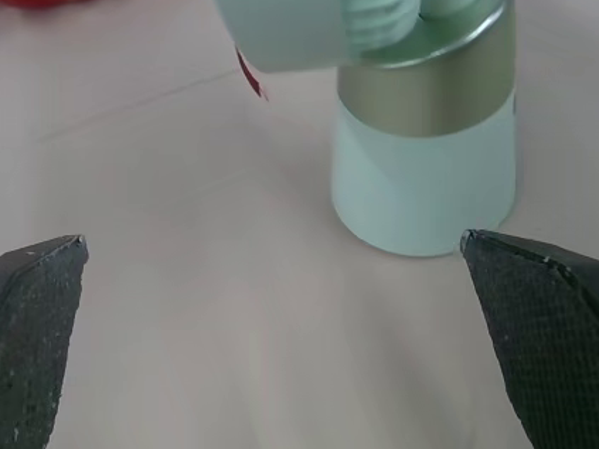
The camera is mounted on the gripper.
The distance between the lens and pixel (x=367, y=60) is 17.0 cm.
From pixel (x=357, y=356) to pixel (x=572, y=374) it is 14.1 cm.
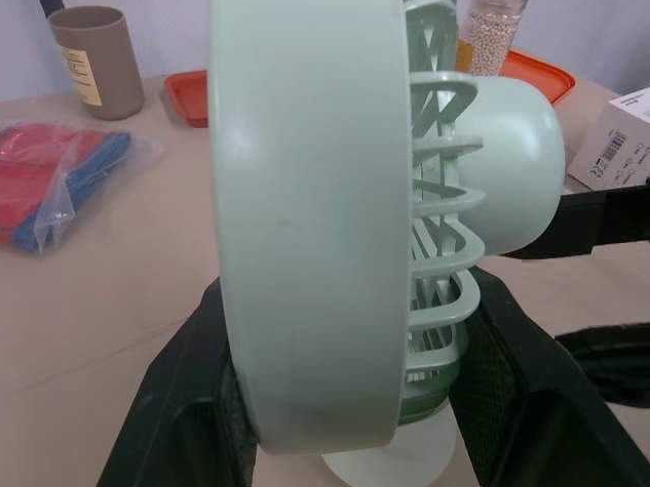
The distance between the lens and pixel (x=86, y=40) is 38.4 cm.
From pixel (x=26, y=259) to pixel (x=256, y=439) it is 32.8 cm.
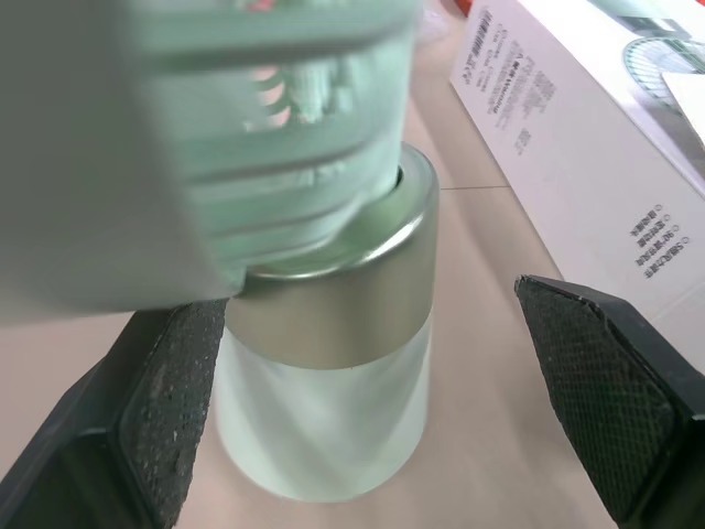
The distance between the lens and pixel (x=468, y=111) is 33.3 cm.
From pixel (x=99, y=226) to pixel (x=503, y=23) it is 27.4 cm.
